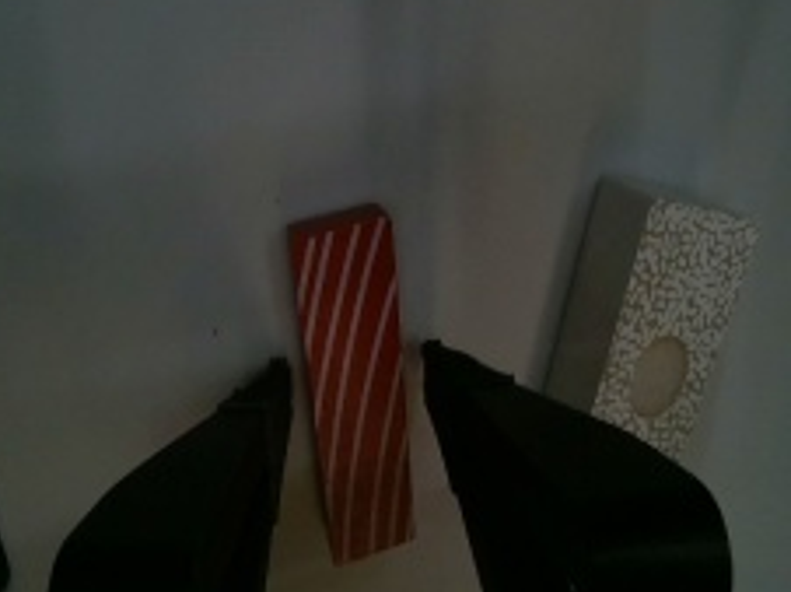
How wide is the striped salmon seen at x=348, y=380, for grasping purposes? Reply in plain English.
Best guess: 0.024 metres.
For this image, determine the depth of the striped salmon seen at x=348, y=380. Reply in plain English.
It's about 0.136 metres away.
